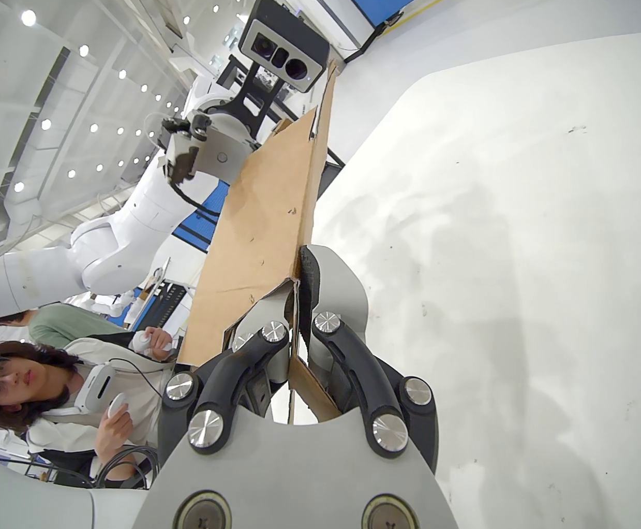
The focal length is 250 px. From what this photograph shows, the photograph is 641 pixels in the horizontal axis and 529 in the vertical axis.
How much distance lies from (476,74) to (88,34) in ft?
17.00

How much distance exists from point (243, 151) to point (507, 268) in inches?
10.31

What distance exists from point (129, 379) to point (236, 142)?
91.1 centimetres

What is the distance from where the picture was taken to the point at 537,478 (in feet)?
0.45

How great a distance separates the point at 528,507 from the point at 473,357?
9.5cm

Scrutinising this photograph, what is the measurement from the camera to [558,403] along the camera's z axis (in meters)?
0.15

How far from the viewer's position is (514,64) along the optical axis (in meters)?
0.31

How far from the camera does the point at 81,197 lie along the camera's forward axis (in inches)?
175.84

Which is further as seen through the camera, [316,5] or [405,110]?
[316,5]

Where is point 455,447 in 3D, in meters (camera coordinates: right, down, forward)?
(0.098, 0.134, 0.178)

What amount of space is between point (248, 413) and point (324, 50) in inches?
9.73

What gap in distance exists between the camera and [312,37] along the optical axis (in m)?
0.18

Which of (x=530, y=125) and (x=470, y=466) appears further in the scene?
(x=530, y=125)

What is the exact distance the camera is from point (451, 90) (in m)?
0.40

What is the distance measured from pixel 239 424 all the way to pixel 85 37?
5.33m

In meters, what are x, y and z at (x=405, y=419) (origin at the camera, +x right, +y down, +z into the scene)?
(0.023, 0.043, 0.069)

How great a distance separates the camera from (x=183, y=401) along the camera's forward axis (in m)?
0.07

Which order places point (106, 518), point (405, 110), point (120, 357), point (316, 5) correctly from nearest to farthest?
point (106, 518), point (405, 110), point (120, 357), point (316, 5)

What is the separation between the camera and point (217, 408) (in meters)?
0.06

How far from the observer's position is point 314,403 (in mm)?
93

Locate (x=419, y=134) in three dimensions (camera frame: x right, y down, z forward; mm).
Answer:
(164, -217, 410)

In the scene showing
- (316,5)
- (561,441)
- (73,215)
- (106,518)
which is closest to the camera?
(561,441)

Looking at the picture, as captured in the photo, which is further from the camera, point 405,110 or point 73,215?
point 73,215
